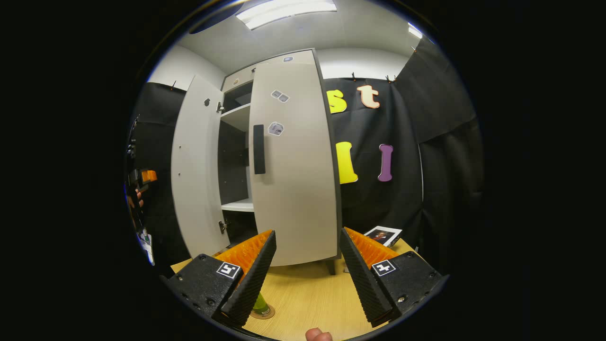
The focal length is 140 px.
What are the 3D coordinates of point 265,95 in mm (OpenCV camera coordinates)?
(-120, -312, 363)

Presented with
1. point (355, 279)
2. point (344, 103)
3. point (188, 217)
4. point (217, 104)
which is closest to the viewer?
point (355, 279)

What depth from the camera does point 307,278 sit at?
14.97 inches

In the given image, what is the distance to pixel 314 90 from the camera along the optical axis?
375 millimetres

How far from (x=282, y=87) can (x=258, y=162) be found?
30.3 cm

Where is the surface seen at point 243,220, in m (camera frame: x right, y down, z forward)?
(-0.333, 0.244, 0.716)

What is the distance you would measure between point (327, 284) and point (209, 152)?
724 millimetres

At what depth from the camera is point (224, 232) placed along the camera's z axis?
54.3 centimetres

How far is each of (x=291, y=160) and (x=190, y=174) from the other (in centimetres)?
38.4

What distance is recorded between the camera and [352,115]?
2.787 feet

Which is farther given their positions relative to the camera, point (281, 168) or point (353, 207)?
point (353, 207)

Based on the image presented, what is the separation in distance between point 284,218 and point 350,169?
0.644 meters

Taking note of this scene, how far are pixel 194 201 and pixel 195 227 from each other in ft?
0.357

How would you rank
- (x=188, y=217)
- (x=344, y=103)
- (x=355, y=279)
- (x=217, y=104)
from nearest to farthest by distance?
(x=355, y=279)
(x=188, y=217)
(x=217, y=104)
(x=344, y=103)

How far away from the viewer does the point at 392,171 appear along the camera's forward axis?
0.837 meters

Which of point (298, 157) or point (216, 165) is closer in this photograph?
point (298, 157)

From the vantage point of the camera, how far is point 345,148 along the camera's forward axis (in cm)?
87.0

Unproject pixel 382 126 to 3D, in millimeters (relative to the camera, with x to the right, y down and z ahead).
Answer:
(558, -447, 819)

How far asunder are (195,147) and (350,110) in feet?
3.161

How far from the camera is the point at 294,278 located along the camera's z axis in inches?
15.04

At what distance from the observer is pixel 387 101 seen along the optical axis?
0.781 m

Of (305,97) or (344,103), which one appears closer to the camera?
(305,97)

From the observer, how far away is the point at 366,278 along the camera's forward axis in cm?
6.3
